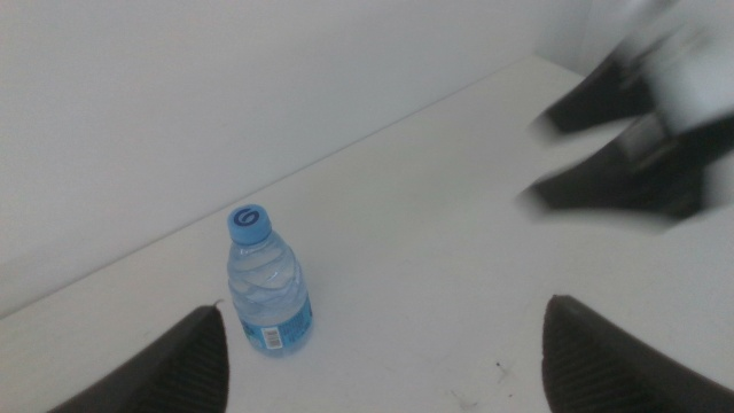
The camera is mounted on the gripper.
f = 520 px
Operator: Would the bottle make it through a 8.2 cm-wide passage? (Y/N)
Robot: Y
